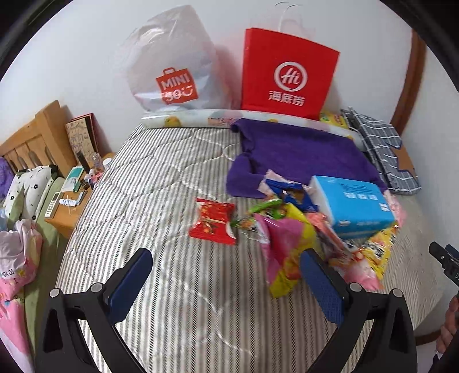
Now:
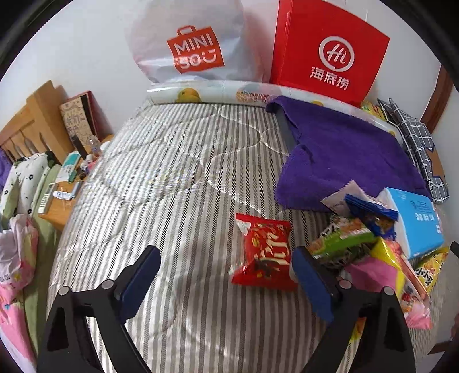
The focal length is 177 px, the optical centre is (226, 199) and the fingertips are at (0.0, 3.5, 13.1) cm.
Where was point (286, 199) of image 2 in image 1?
[232, 189]
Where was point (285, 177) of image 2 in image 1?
[231, 175]
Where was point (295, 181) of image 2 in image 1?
[238, 177]
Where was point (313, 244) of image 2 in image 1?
[246, 214]
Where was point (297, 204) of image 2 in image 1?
[241, 193]
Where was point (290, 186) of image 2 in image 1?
[234, 181]
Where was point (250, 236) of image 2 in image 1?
[202, 208]
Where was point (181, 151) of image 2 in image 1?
[165, 163]
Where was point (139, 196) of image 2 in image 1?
[137, 191]
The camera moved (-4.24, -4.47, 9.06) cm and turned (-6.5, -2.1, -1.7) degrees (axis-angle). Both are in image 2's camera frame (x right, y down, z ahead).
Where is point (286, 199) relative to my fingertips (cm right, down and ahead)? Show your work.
In image 1: (232, 189)
Lens distortion: small
With the camera's turn undone = (232, 189) rotated by (6.5, 2.1, 1.7) degrees = (239, 169)
Disparity in x = 239 - 286 = -47 px
Pixels from centre = 239 - 226 = 13 px
Depth = (focal length * move right - pixels from centre * move ahead) / disparity = (177 * (-4.24) - 13 * 9.06) / (-47) = (-750.48 - 117.78) / (-47) = -868.26 / (-47) = 18.5 cm
Right of the camera: about 6.5 cm
Down from the camera: about 0.0 cm
From the fingertips = (right, down, depth) - fingertips = (6.5, 0.0, 18.5) - (0.0, 3.5, 13.1) = (6.5, -3.5, 5.4) cm
If I closed now, would that point be between the fingertips? no
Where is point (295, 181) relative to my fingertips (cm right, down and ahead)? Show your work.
In image 1: (238, 177)
Lens distortion: too large to triangulate
Estimated depth: about 16.6 cm
Right of the camera: about 6.9 cm
Down from the camera: about -1.8 cm
From the fingertips = (right, down, depth) - fingertips = (6.9, -1.8, 16.6) - (0.0, 3.5, 13.1) = (6.9, -5.3, 3.5) cm
If I closed now, would that point be between the fingertips? no
